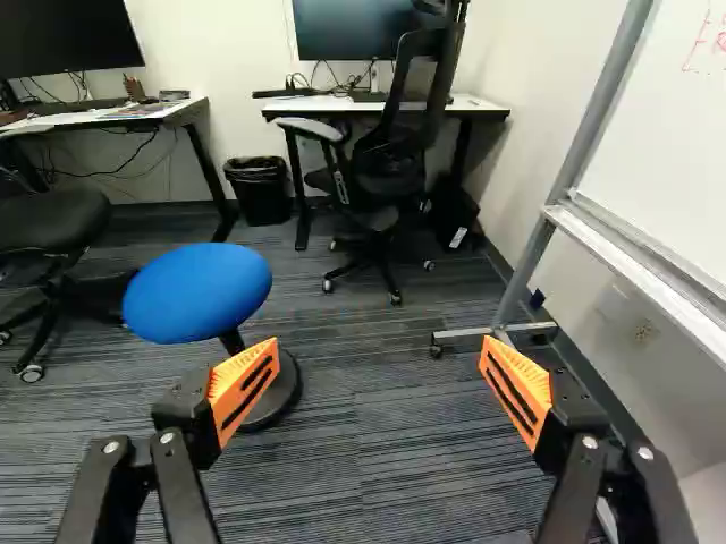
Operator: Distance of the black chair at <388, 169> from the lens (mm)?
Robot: 1103 mm
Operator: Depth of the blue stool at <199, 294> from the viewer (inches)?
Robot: 23.3 in
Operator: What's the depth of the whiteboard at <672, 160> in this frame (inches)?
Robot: 18.9 in
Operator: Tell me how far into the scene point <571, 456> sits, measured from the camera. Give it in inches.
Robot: 3.8 in
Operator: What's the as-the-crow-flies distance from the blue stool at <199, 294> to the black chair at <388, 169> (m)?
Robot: 0.838 m
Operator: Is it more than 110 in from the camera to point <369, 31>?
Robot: no
